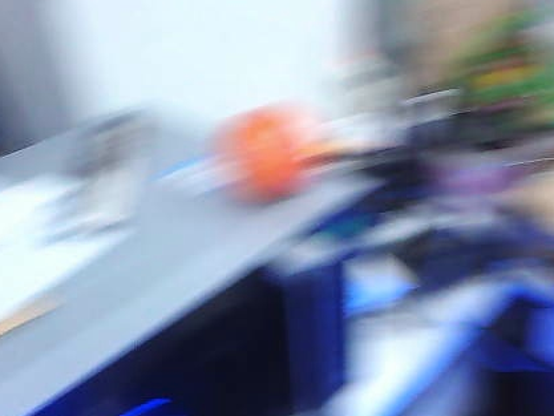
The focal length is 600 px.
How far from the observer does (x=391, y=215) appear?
0.883 m

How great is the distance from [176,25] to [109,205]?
1.426 feet

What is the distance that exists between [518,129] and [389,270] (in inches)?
14.99

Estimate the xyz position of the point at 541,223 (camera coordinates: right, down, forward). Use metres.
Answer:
(0.333, 0.021, 0.791)

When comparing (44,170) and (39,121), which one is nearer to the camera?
(44,170)

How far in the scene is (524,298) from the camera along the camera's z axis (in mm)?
819

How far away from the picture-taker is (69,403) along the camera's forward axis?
0.343 metres

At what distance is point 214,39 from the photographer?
0.907 metres

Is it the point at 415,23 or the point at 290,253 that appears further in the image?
the point at 415,23

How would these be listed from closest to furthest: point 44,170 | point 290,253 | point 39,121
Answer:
point 290,253, point 44,170, point 39,121

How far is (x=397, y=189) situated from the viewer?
85.7cm

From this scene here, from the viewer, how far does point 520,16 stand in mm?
1010

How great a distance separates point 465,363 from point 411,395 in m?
0.199

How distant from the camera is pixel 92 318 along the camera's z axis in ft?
1.264

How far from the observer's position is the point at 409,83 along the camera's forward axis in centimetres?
121.1

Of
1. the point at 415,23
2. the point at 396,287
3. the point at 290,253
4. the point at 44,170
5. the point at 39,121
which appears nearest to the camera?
the point at 290,253

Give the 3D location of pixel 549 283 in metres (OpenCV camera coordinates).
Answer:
(0.347, 0.098, 0.796)

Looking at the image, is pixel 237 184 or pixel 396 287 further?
pixel 396 287

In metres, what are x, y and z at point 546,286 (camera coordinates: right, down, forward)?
(0.344, 0.101, 0.796)

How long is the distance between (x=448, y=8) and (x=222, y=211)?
0.789 meters

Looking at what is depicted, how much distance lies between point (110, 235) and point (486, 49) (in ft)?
2.551

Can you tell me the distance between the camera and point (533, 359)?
0.849 metres

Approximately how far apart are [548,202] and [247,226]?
1.678ft
